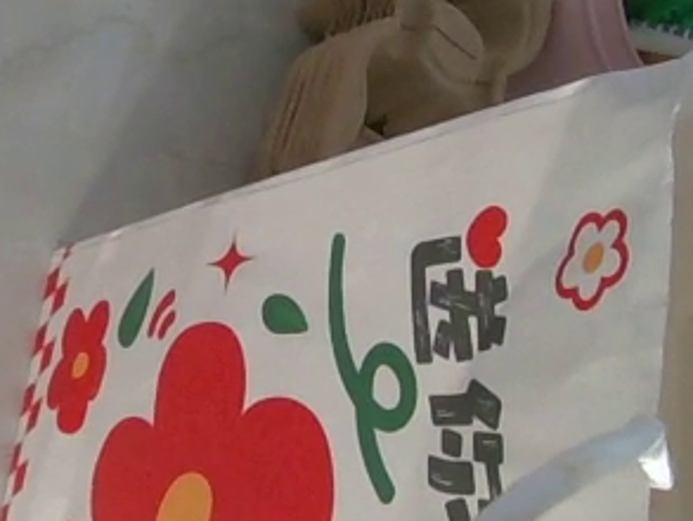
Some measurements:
What's the depth to pixel 29,271? [cm] Return JSON.
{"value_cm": 35.1}
how far away is pixel 568,271 from the camera in this shot
[cm] Return JSON.
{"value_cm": 17.1}
Depth of pixel 10,396 from the viewer? [cm] Return JSON.
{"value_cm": 33.9}
